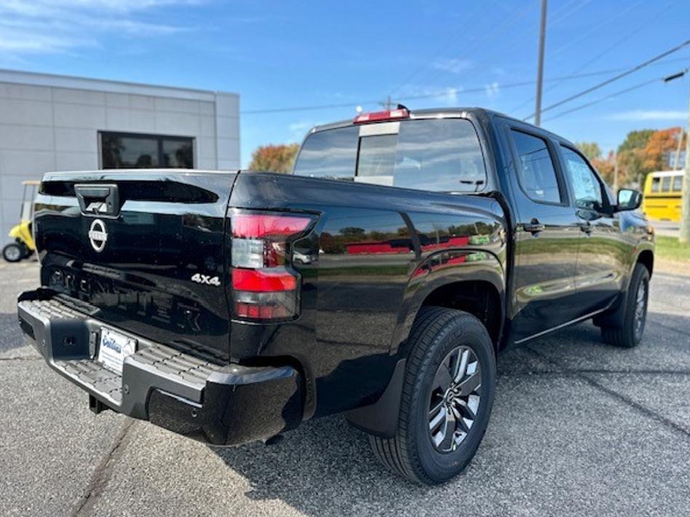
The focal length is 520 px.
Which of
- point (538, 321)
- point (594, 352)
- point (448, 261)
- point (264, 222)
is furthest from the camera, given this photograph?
point (594, 352)

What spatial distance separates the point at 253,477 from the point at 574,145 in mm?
3556

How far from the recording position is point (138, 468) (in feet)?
9.06

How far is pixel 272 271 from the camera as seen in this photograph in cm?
186

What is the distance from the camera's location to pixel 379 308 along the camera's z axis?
2251 mm

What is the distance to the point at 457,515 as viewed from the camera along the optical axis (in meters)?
2.43

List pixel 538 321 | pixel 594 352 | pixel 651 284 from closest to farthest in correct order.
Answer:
pixel 538 321, pixel 594 352, pixel 651 284

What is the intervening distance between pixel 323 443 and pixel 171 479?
0.88 metres

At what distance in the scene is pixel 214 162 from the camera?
45.9 ft

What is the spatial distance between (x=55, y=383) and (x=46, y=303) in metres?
1.35

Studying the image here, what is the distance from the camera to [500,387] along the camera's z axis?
13.3 feet

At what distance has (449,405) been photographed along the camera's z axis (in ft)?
8.96

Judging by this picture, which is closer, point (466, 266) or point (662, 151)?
point (466, 266)

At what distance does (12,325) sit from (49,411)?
9.12ft

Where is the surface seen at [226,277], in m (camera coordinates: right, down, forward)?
(-0.43, 0.07, 1.89)

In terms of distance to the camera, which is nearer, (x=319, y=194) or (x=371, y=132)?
(x=319, y=194)

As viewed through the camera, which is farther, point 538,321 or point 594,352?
point 594,352

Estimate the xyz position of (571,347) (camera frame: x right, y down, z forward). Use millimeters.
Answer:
(2272, 895, 5283)

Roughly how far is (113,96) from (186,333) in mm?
12828

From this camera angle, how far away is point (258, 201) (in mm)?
1857

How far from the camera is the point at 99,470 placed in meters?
2.73

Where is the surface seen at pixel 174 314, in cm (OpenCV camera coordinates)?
(-69, 23, 212)

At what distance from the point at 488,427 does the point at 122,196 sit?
2559mm
